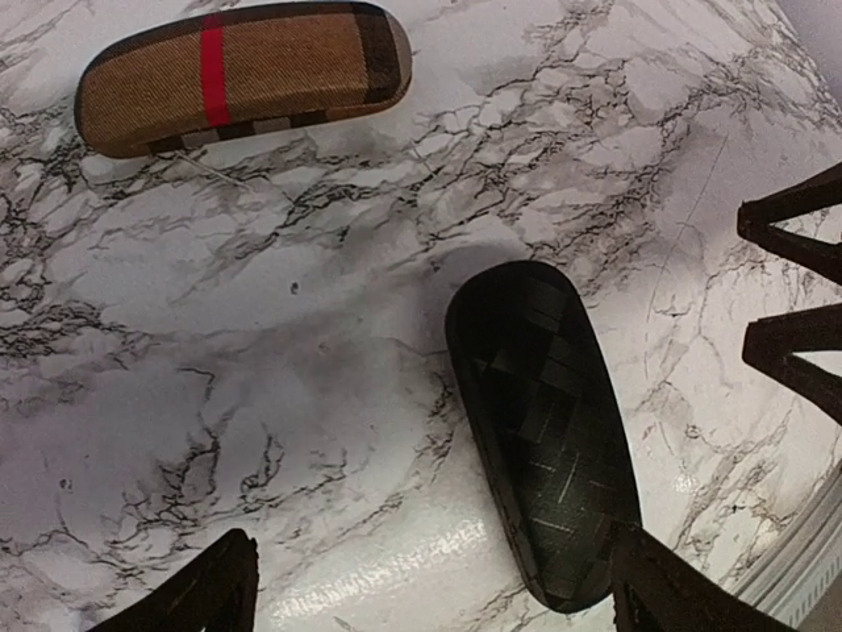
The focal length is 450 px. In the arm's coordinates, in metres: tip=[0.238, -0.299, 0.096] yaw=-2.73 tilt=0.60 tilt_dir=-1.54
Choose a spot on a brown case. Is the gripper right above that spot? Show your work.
Brown case: pixel (188, 84)
Where the gripper would land: (381, 476)
Offset right in the picture ~ -0.086 m
Offset up in the picture ~ 0.156 m
Picture right, in the arm's axes = (cos(yaw), sin(yaw)) = (cos(-2.73), sin(-2.73)) = (-0.916, -0.400)
Picture up, in the arm's axes = (-sin(yaw), cos(yaw)) = (0.400, -0.916)
Move = offset right * picture right + offset up * picture up = -0.086 * (-0.916, -0.400) + 0.156 * (0.400, -0.916) = (0.141, -0.108) m
New position = tip + move = (0.238, -0.299) + (0.141, -0.108) = (0.379, -0.407) m
Distance to move = sqrt(0.141**2 + (-0.108)**2) = 0.178 m
Lined up (within 0.02 m)? 0.178 >= 0.02, so no
